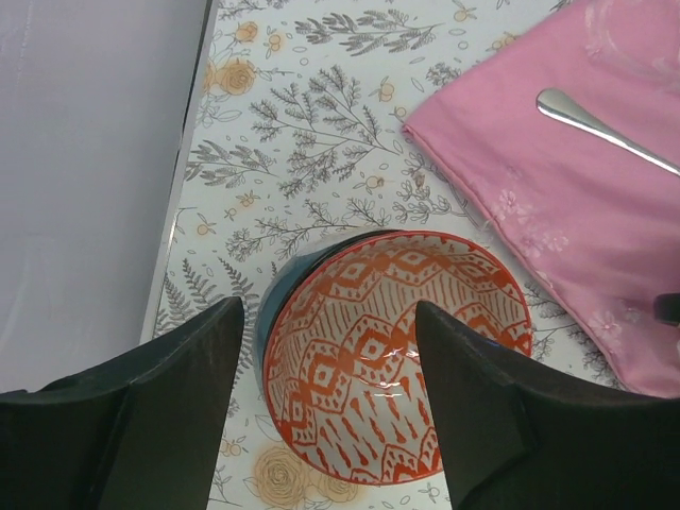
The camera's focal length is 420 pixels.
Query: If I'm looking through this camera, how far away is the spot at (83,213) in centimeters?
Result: 28.4 centimetres
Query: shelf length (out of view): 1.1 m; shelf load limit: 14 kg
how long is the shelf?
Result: 1.1 m
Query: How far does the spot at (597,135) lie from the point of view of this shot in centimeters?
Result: 26.6 centimetres
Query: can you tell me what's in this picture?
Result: a robot gripper is reaching over a bowl with an orange zigzag pattern inside, on a floral-print surface next to a pink cloth with a metal utensil on it.
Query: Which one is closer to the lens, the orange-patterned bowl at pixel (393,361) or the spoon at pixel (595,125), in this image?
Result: the orange-patterned bowl
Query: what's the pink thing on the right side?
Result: it's a pink cloth with a pale floral design.
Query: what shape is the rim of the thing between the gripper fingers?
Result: it's round.
